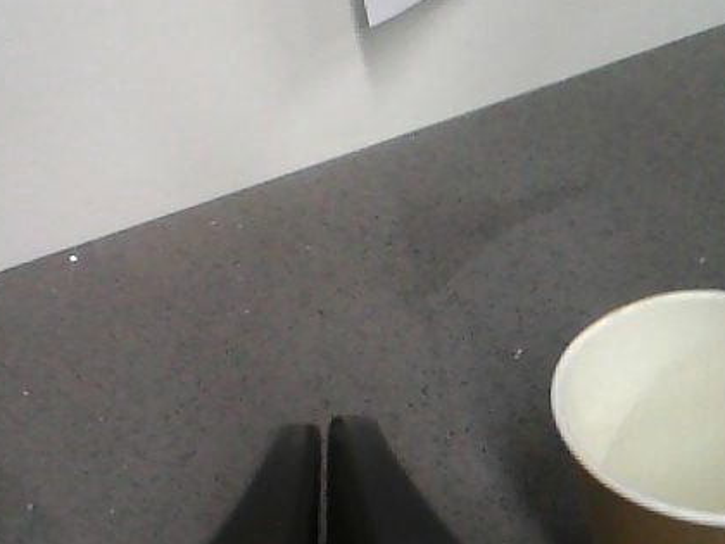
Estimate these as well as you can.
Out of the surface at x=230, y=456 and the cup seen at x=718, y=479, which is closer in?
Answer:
The cup seen at x=718, y=479
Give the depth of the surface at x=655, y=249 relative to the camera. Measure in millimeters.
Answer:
492 mm
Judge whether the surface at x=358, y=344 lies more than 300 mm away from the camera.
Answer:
Yes
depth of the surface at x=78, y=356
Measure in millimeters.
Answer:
519 mm
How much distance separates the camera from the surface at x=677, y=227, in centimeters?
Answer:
50.4 cm
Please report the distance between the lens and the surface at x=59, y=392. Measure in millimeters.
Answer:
496 mm
